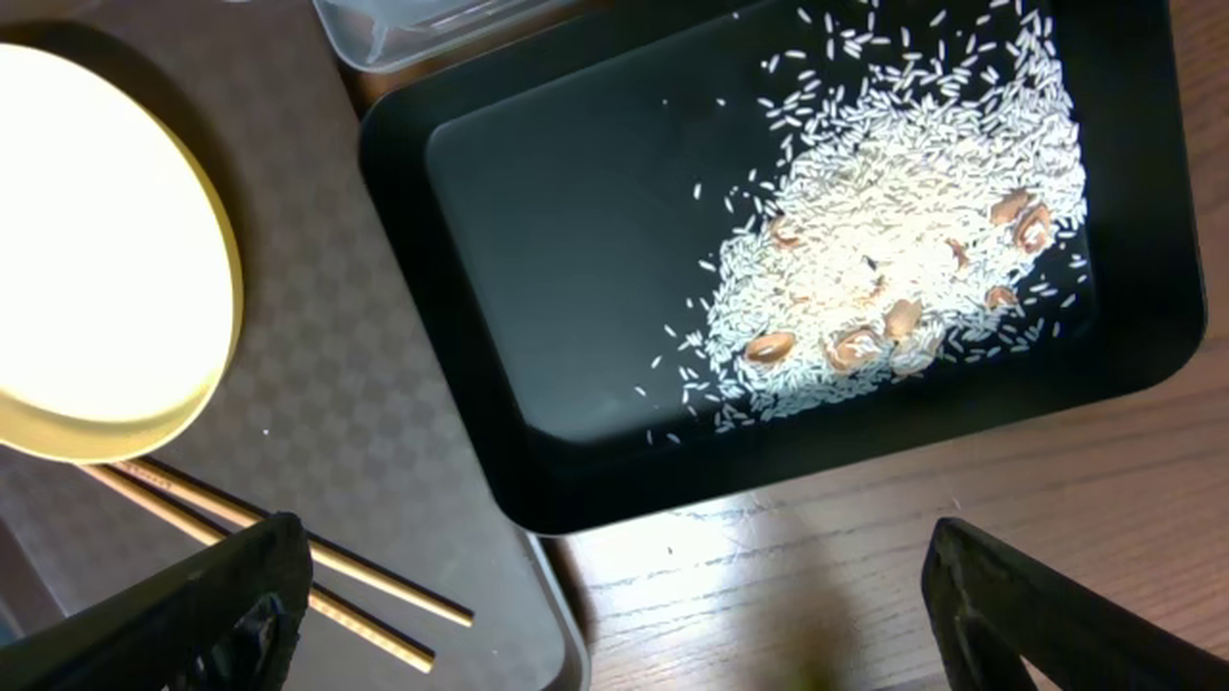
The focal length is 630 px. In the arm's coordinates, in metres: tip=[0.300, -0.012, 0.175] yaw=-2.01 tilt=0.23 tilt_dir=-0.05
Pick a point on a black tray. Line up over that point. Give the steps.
Black tray: at (548, 146)
Where the gripper would land: (647, 331)
Offset right in the image ≈ -0.042 m
Offset up in the image ≈ 0.078 m
Image right, in the arm's axes = (cos(yaw), sin(yaw)) = (cos(-2.01), sin(-2.01)) = (-0.425, -0.905)
Image up, in the arm's axes = (-sin(yaw), cos(yaw)) = (0.905, -0.425)
Move = offset right × image right + offset up × image up = -0.042 × (-0.425, -0.905) + 0.078 × (0.905, -0.425) = (0.088, 0.005) m
Goal = tip + move = (0.300, -0.012) + (0.088, 0.005) = (0.388, -0.007) m
Length of the move = √(0.088² + 0.005²) = 0.088 m
Lined up before the move (within 0.02 m)? 0.088 ≥ 0.02, so no
